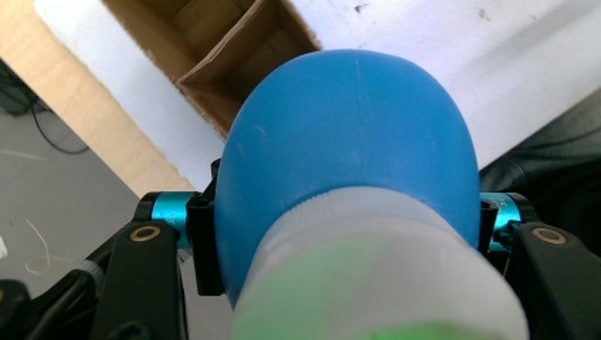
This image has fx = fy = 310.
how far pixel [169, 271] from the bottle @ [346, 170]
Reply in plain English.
~0.049 meters
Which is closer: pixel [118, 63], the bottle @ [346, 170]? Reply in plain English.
The bottle @ [346, 170] is closer.
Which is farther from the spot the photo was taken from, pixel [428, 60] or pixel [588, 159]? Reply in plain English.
pixel [588, 159]
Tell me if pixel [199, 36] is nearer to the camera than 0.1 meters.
nope
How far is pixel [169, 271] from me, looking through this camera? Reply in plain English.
I'd estimate 0.071 meters.
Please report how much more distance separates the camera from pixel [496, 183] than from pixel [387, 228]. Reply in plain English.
Roughly 0.459 meters.
